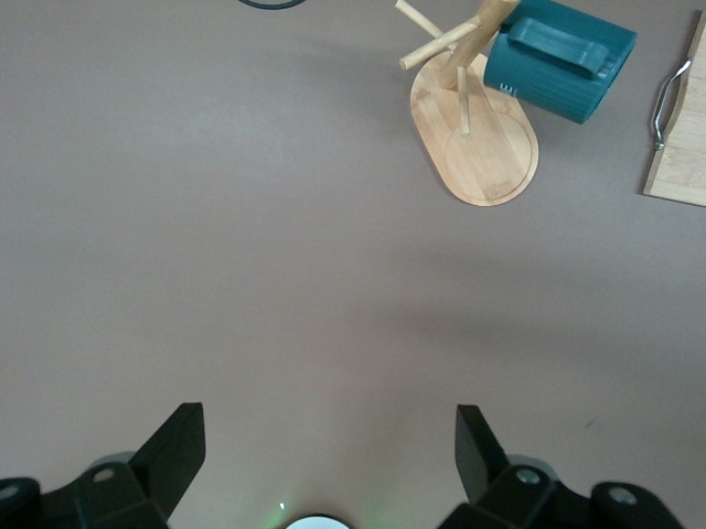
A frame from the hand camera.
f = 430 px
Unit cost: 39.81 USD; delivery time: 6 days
### the cup located at (563, 66) or the rack located at (485, 154) nearer to camera
Going with the cup.

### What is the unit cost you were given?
39.81 USD

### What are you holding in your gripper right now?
Nothing

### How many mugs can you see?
You can see one mug.

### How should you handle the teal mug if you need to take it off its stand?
Grip it gently but firmly and slide it off its peg slowly, so that the stand doesn't tip over.

